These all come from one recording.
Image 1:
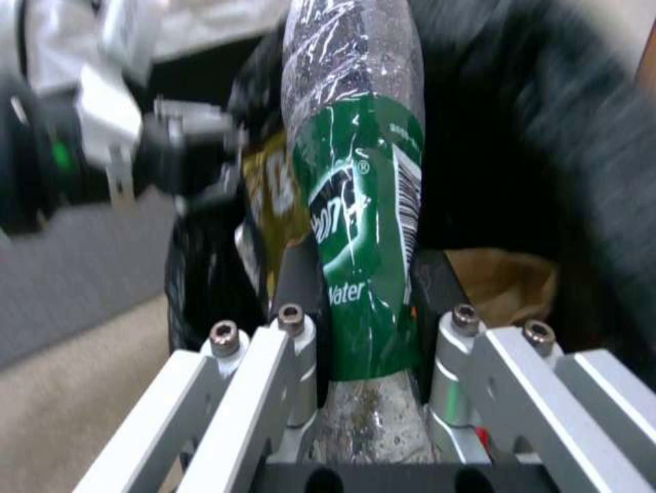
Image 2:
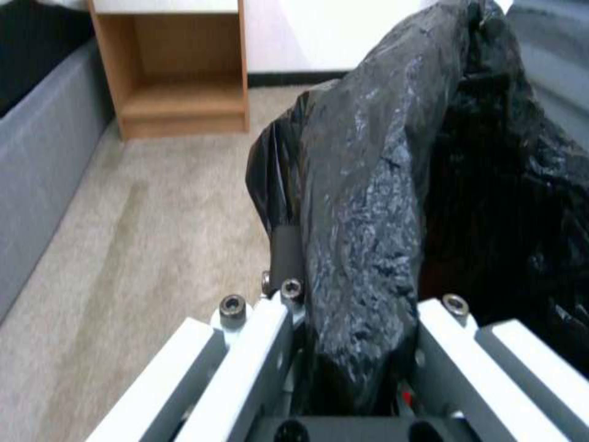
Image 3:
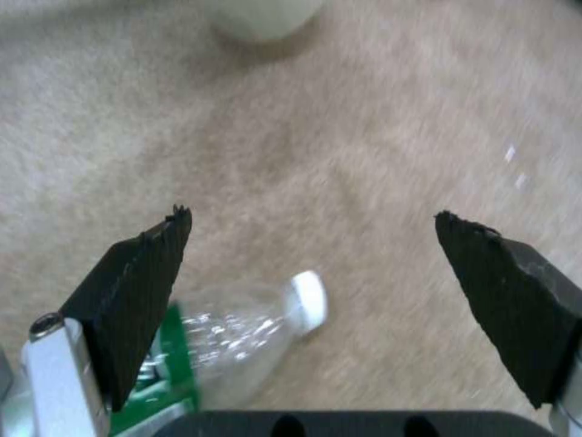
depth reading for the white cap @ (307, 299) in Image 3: 20 centimeters
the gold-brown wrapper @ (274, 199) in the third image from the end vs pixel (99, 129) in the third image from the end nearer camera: pixel (99, 129) in the third image from the end
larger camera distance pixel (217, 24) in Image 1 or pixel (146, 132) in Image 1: pixel (217, 24) in Image 1
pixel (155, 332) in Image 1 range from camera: 63 centimeters
